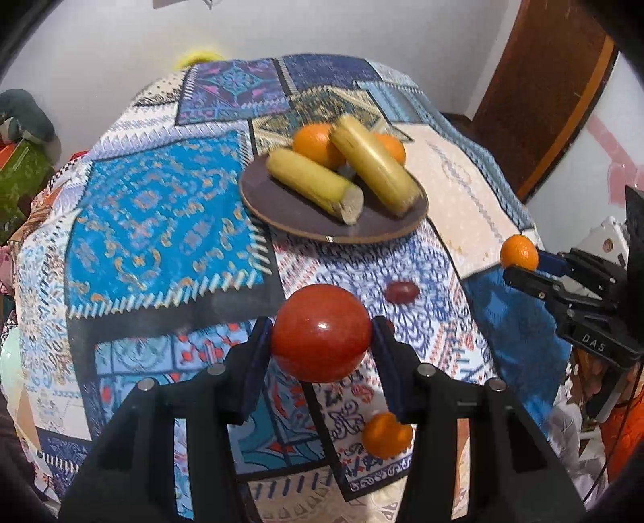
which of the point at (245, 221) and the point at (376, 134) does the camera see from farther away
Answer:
point at (376, 134)
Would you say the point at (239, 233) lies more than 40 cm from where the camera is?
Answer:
no
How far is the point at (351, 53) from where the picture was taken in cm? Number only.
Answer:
101.6
